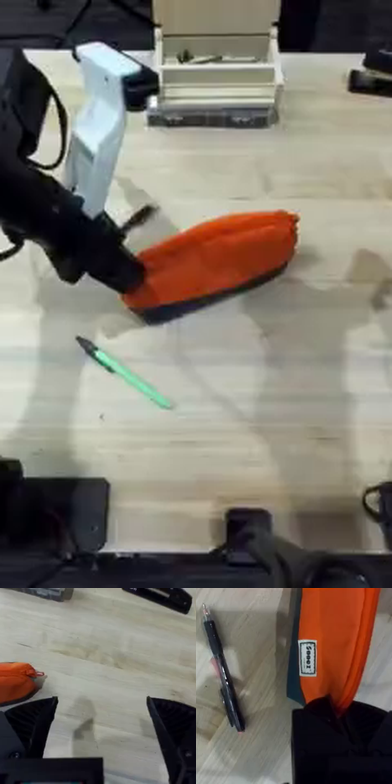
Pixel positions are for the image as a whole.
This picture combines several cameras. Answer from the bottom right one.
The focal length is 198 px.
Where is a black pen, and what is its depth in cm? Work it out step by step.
Position in the image: (222, 674)
Edges: (203, 610), (239, 731)
Size in pixels = sqrt((239 - 203)**2 + (731 - 610)**2) = 126 px
True size ~ 14.0 cm
Distance = focal length * true size / size in pixels = 198 * 14.0 / 126 = 22.0 cm
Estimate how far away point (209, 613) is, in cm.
21.3
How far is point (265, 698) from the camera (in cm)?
24.8
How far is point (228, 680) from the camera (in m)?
0.225
